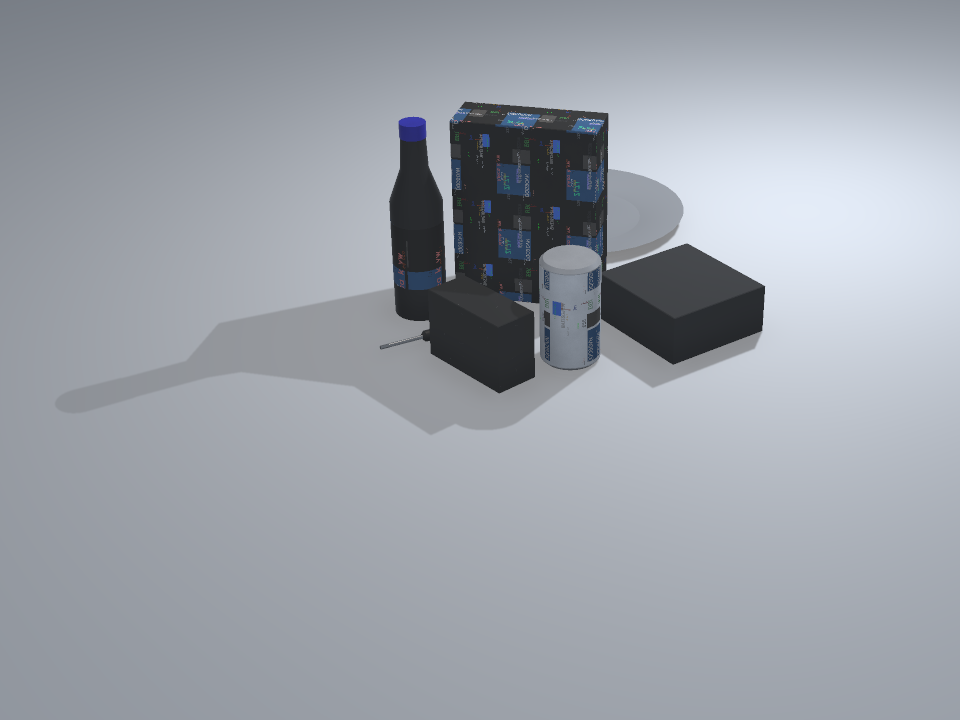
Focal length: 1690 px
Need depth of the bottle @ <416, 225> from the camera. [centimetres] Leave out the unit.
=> 187
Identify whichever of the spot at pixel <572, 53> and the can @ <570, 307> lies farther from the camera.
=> spot at pixel <572, 53>
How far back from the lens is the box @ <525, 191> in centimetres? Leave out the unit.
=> 189
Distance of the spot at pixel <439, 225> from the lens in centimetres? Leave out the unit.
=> 189
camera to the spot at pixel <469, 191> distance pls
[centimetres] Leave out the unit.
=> 191
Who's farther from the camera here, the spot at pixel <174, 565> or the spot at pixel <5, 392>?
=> spot at pixel <5, 392>
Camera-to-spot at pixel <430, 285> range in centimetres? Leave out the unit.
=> 191
